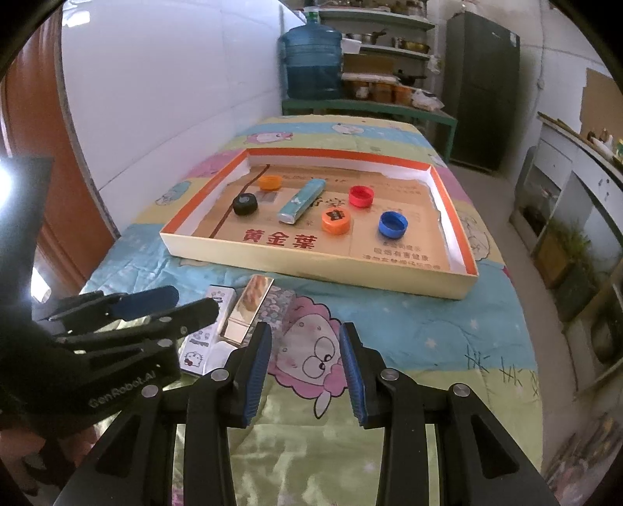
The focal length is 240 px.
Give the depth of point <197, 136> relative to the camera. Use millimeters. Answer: 411 mm
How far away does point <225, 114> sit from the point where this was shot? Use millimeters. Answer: 491 mm
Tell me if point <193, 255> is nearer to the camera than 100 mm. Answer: no
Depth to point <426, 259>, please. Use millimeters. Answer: 216 mm
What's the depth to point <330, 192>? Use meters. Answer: 0.291 m
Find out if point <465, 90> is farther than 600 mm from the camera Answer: yes
